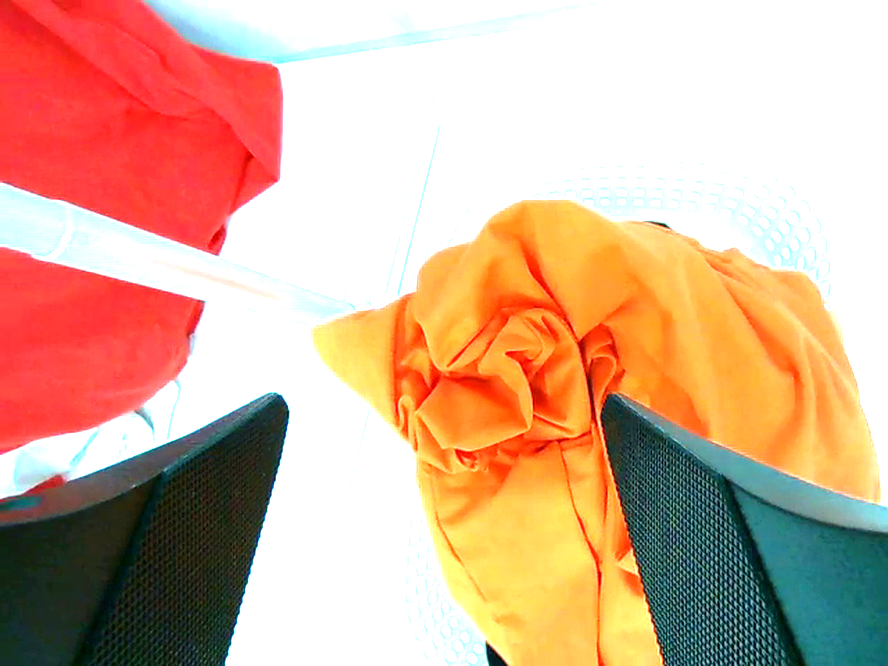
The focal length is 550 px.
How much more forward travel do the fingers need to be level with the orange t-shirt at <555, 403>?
3.1 inches
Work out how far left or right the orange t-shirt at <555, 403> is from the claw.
Right: 2.3 inches
